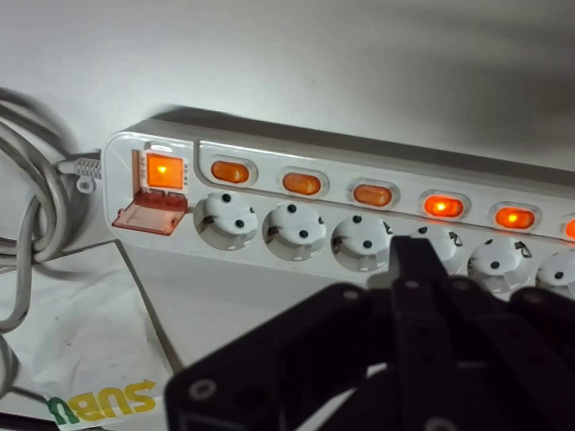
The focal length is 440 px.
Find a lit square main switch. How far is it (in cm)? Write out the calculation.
Position in the image: (165, 172)
Edge pixels: (145, 169), (184, 173)
Apparent size = √((184 − 145)² + (173 − 169)²) = 39 px
Real size ≈ 2.3 cm
Distance from the camera = focal length × real size ÷ apparent size = 440 × 2.3 ÷ 39 = 25.9 cm
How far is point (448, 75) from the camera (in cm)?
26.1
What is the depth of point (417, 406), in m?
0.073
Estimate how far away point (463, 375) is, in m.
0.089
